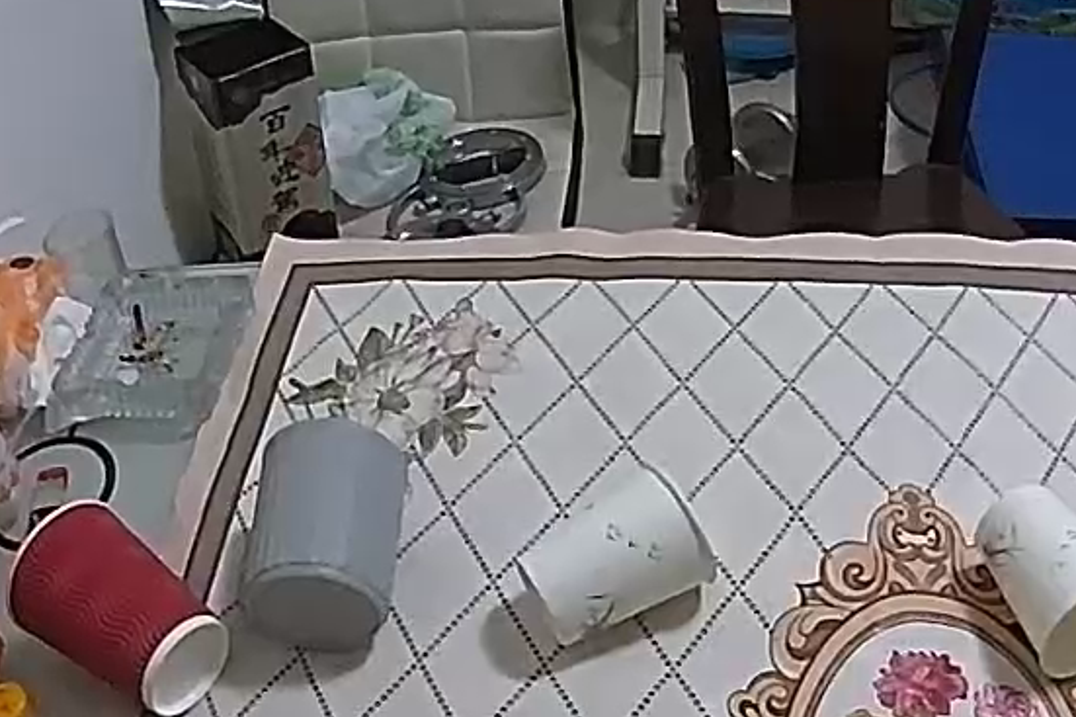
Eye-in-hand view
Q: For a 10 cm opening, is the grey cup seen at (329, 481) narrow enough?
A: Yes
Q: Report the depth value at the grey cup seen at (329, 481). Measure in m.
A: Approx. 0.637 m
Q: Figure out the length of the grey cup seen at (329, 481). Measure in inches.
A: Approx. 5.0 in
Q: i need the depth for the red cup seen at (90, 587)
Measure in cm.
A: Approx. 60.9 cm
